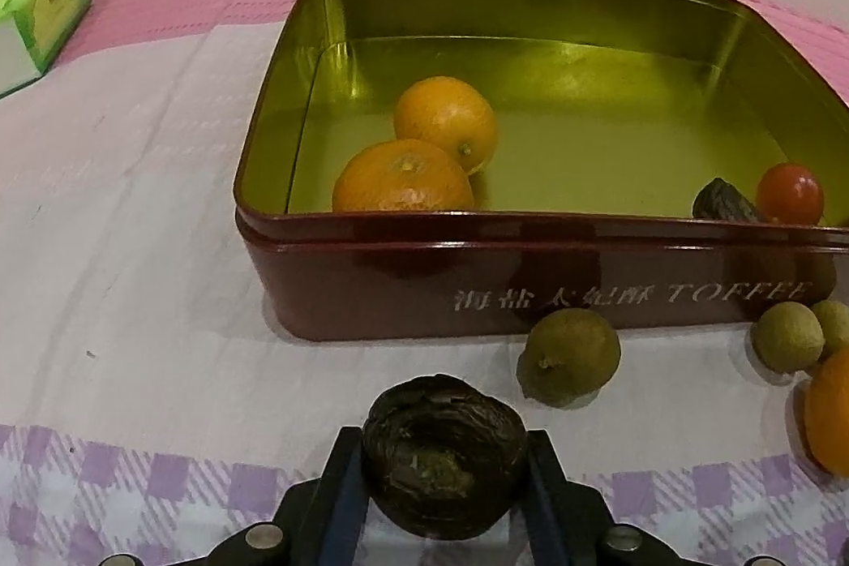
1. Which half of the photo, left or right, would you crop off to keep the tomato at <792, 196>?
left
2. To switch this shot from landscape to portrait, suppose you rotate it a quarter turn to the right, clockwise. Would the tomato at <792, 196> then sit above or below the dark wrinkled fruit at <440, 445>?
below
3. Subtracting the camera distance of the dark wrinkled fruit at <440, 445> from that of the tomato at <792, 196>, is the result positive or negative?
positive
